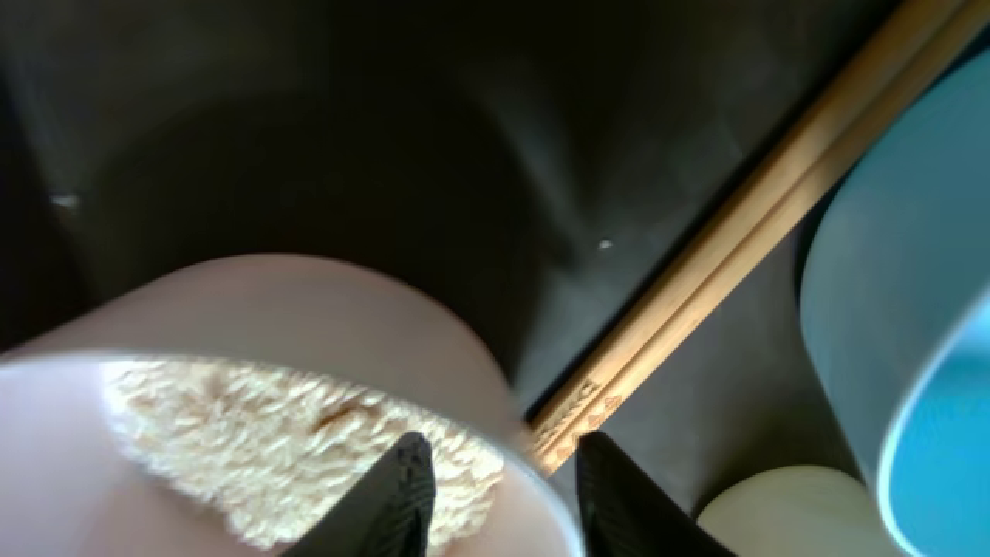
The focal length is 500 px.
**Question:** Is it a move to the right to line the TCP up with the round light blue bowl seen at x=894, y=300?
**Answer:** yes

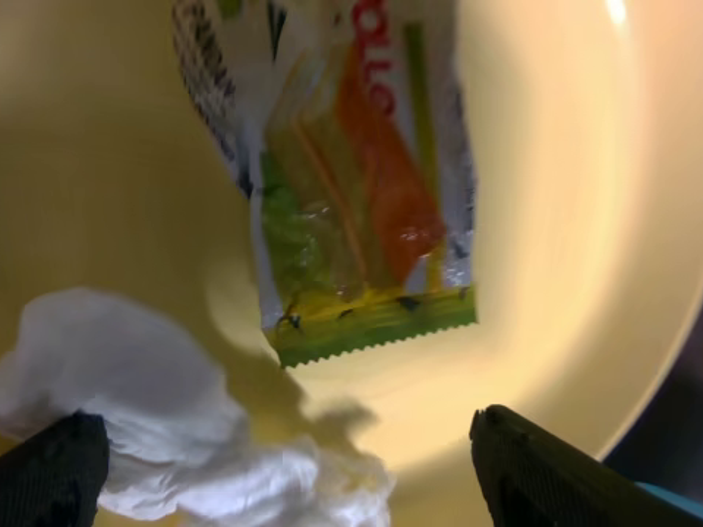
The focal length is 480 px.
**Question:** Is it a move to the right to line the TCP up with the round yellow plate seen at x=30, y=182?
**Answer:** no

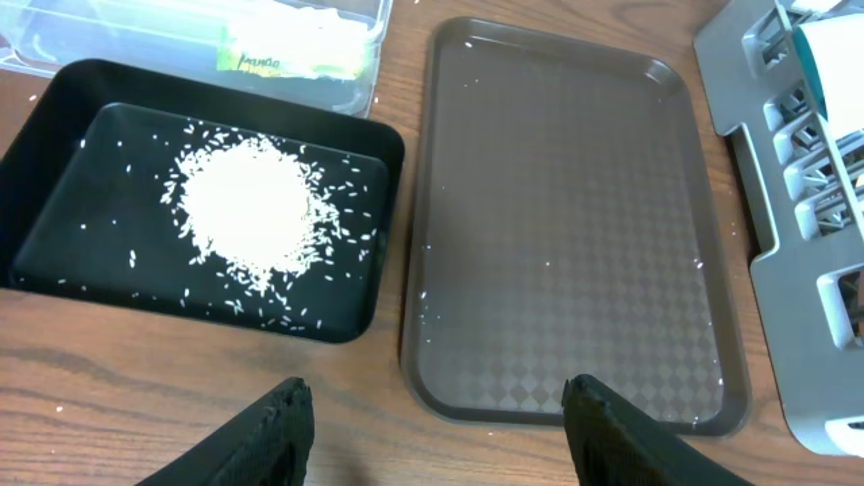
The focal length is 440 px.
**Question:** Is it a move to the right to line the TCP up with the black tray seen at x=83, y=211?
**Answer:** no

